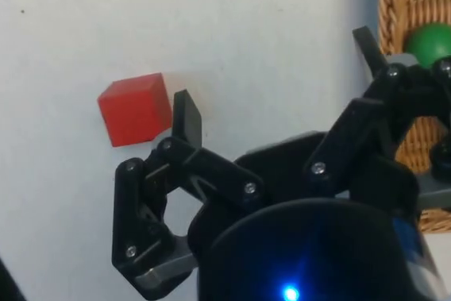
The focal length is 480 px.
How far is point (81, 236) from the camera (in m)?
0.548
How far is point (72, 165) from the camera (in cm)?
51.0
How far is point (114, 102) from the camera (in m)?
0.419
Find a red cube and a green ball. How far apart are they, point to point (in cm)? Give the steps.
Red cube: at (133, 108), depth ≈ 42.0 cm
Green ball: at (433, 44), depth ≈ 36.8 cm
Difference across the image ≈ 24.0 cm
Depth difference = 42.0 - 36.8 = 5.2 cm
Distance = sqrt(difference across the image^2 + depth difference^2) = sqrt(24.0^2 + 5.2^2) = 24.6 cm
